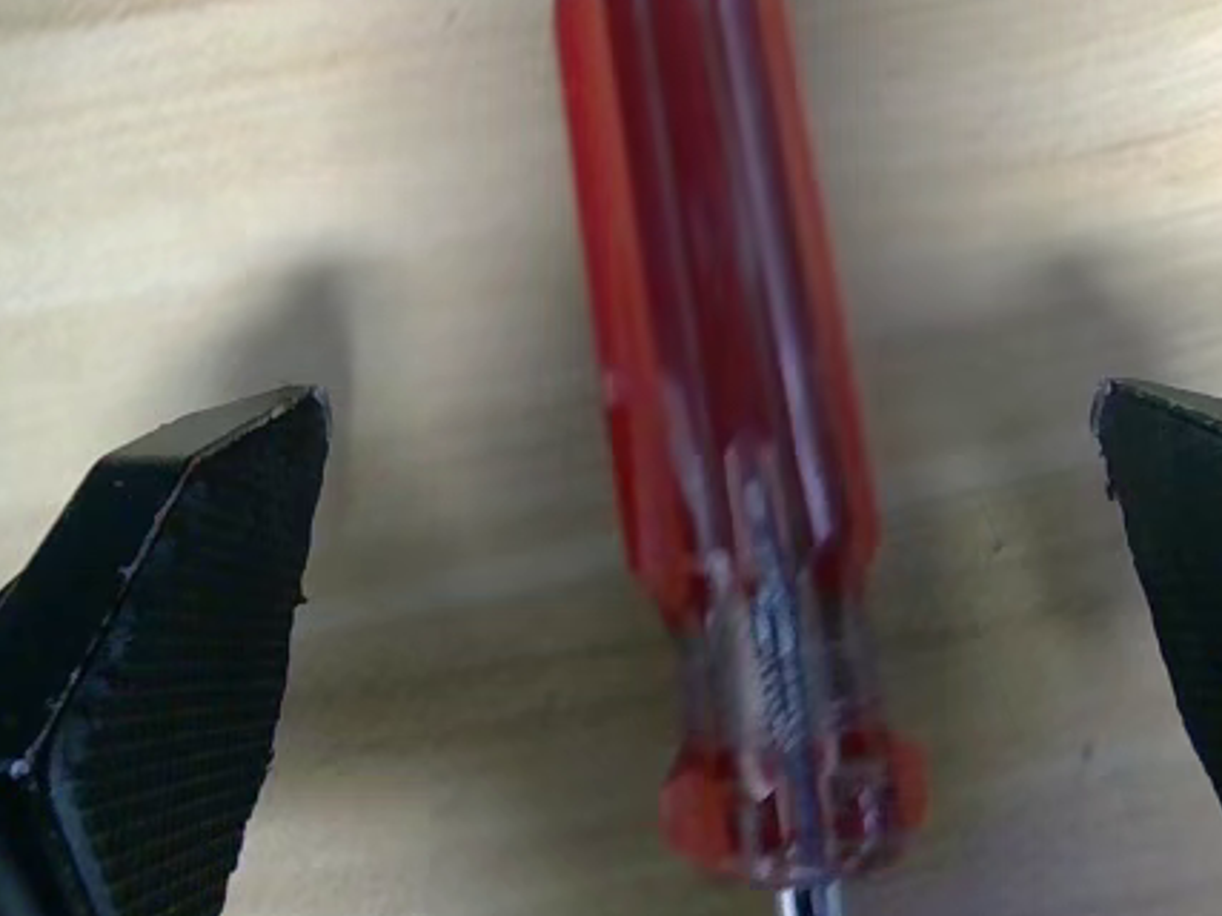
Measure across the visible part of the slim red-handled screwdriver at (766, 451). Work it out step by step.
Physical span: about 2.2 cm
Edge pixels: (616, 474), (862, 438)
Span in pixels = sqrt((862 - 616)^2 + (474 - 438)^2) = 249 px
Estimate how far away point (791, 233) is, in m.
0.102
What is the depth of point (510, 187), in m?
0.121
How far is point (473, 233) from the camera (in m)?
0.119
